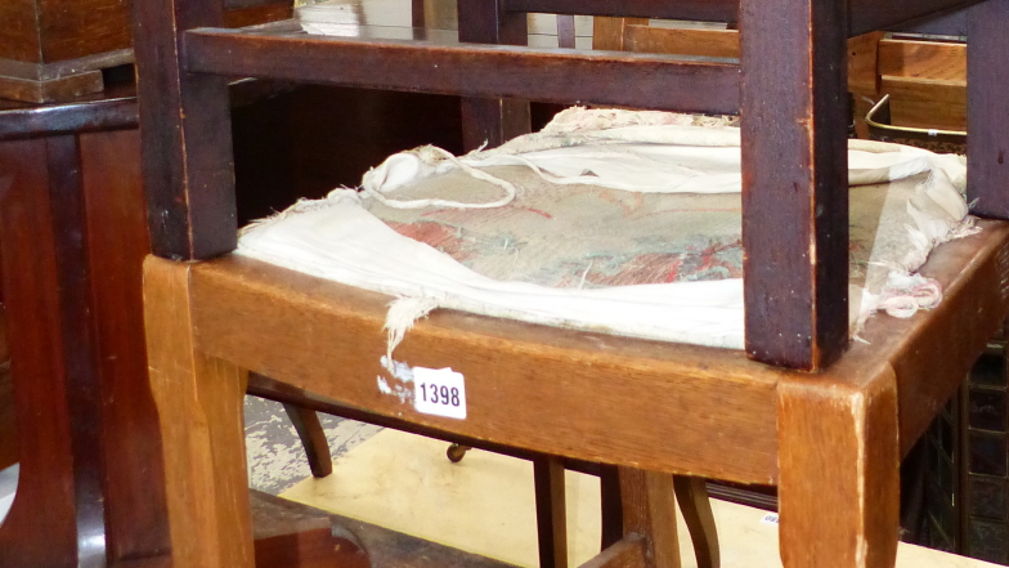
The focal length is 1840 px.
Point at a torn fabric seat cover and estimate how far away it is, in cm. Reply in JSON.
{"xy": [602, 231], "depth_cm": 93.2}
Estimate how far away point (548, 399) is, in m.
0.820
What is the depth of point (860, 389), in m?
0.764
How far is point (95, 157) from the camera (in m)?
1.224
